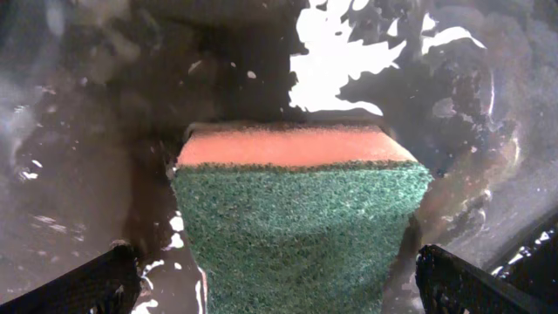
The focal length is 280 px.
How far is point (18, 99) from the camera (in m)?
0.076
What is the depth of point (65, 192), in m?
0.085
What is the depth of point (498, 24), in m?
0.076
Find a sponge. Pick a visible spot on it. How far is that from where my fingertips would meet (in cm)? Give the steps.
Where the fingertips would meet: at (276, 257), depth ≈ 9.5 cm
Sponge: at (299, 195), depth ≈ 6.7 cm
Forward = object depth - fingertip depth = 6.7 - 9.5 = -2.8 cm
Right of the fingertips ≈ 0.6 cm
Down from the fingertips ≈ -2.5 cm
Distance = √(forward² + right² + down²) = √((-2.8)² + 0.6² + (-2.5)²) = 3.8 cm
